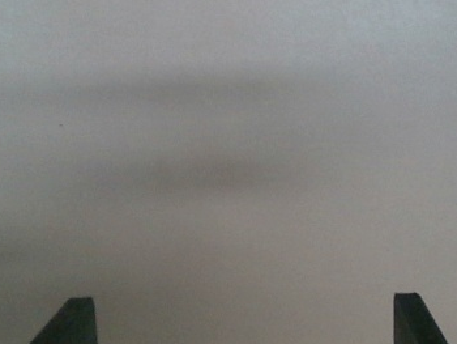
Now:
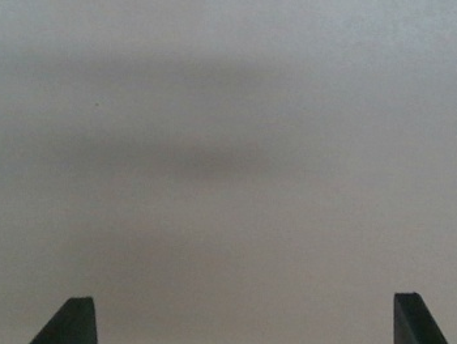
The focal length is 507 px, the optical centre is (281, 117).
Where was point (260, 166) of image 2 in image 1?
[226, 173]
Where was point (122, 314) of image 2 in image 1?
[105, 331]
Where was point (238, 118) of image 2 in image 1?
[199, 126]
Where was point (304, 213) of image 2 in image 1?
[274, 216]
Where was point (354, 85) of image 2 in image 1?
[310, 84]
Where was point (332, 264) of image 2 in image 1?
[307, 264]
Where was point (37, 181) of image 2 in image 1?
[9, 206]
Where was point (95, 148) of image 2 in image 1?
[63, 169]
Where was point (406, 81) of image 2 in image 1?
[361, 75]
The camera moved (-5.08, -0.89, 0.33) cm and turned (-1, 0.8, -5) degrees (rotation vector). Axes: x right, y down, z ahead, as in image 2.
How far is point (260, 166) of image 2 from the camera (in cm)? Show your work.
Same point in image 1: (226, 173)
Lens distortion: small
With the camera's turn undone = (226, 173) rotated by (1, -0.8, 5) degrees = (215, 159)
Disparity in x = 215 - 260 = -45 px
Pixels from centre = 215 - 281 = -66 px
Depth = (focal length · move right - pixels from centre · move ahead) / disparity = (507 · (-5.08) - (-66) · 0.33) / (-45) = (-2575.56 - (-21.78)) / (-45) = -2553.78 / (-45) = 56.8 cm
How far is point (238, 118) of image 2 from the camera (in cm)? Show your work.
Same point in image 1: (199, 126)
Lens distortion: small
With the camera's turn undone = (199, 126) rotated by (1, -0.8, 5) degrees = (192, 110)
Disparity in x = 192 - 238 = -46 px
Pixels from centre = 192 - 281 = -89 px
Depth = (focal length · move right - pixels from centre · move ahead) / disparity = (507 · (-5.08) - (-89) · 0.33) / (-46) = (-2575.56 - (-29.37)) / (-46) = -2546.19 / (-46) = 55.4 cm
